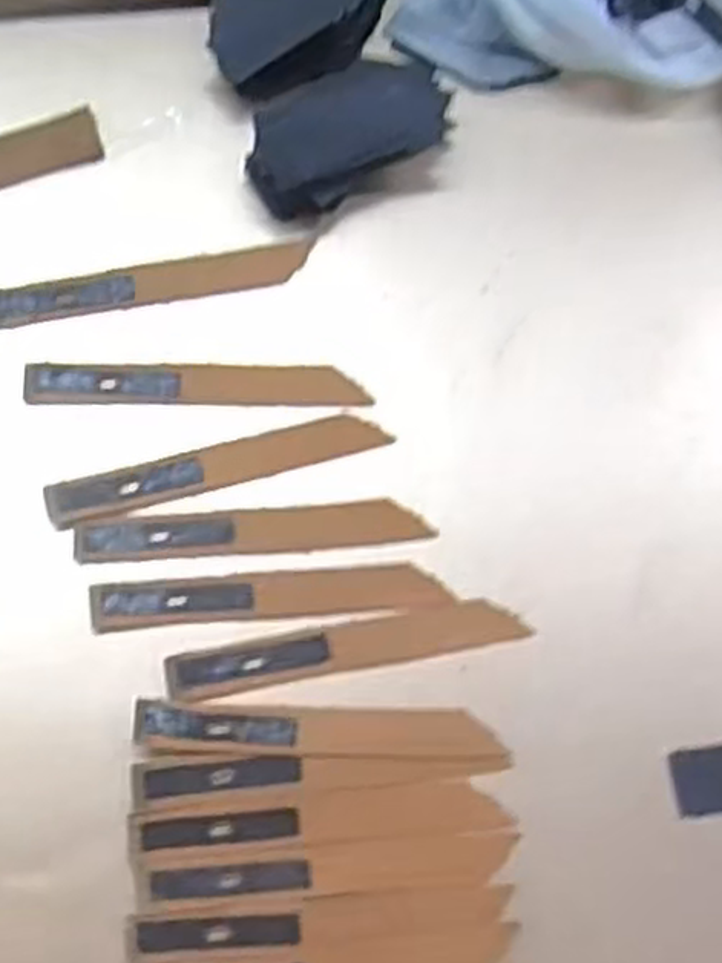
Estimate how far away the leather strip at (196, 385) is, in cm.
40.9
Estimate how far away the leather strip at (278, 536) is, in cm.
39.3
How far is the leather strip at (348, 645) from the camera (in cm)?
38.5
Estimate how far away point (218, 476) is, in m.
0.40
